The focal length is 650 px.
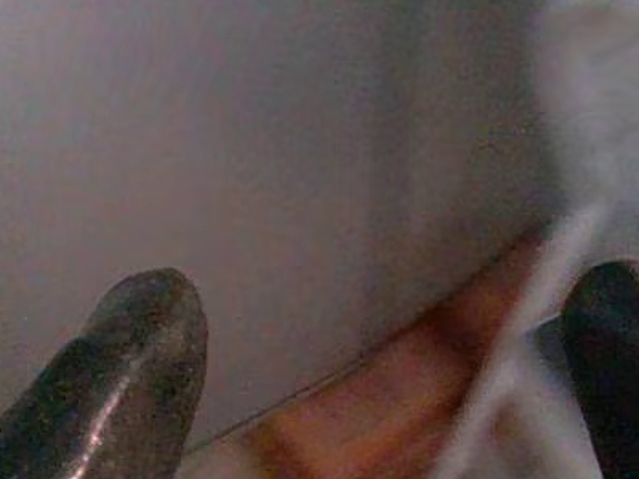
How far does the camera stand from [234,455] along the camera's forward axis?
0.91 meters

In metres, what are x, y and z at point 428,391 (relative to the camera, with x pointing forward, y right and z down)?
(0.805, 0.138, 0.193)

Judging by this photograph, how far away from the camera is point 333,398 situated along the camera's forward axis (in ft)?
2.58

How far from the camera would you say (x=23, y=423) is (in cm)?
6.2

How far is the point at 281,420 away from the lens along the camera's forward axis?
855mm

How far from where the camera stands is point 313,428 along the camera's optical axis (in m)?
0.80

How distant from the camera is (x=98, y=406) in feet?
0.21

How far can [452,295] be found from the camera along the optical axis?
89.2cm

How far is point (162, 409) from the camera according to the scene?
3.11 inches

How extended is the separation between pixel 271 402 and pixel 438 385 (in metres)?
0.21

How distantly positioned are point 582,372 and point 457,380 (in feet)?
2.49

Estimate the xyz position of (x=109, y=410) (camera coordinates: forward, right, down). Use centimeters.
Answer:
(6.6, -2.2, 1.8)

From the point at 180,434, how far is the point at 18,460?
1.18 inches

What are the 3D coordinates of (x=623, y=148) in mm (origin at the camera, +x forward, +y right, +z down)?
(424, 200, -60)

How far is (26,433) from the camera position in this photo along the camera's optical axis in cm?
6.1

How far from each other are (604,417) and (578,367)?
0.034ft
